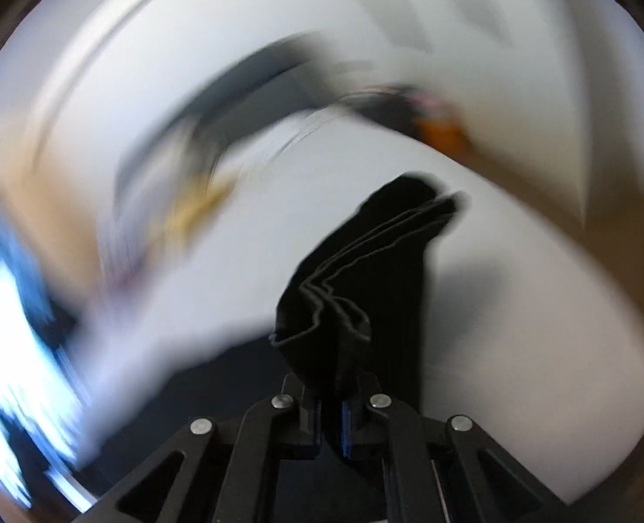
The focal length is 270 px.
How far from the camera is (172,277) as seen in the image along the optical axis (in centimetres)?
77.8

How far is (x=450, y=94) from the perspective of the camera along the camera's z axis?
1.352m

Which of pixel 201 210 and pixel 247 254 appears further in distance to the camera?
pixel 201 210

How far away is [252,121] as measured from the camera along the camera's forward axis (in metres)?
1.786

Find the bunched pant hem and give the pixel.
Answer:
[371,261]

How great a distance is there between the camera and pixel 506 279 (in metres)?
0.220

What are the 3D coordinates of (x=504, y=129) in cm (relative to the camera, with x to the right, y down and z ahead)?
(96.8, -73.5, 106.1)

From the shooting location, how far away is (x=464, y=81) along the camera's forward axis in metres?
1.129

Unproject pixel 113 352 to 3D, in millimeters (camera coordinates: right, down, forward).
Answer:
(-705, 290, 657)

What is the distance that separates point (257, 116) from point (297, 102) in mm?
319

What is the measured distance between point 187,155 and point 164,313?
52.14 inches

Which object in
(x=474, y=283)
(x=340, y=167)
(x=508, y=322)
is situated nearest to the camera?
(x=508, y=322)

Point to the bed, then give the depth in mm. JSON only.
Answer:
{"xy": [522, 326], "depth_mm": 182}

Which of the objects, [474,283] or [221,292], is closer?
[474,283]

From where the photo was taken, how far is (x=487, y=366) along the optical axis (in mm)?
177

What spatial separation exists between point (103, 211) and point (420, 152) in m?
2.822

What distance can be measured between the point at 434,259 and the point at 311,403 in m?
0.247

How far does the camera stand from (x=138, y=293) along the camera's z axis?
93.7cm

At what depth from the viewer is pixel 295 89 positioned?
1.712 meters
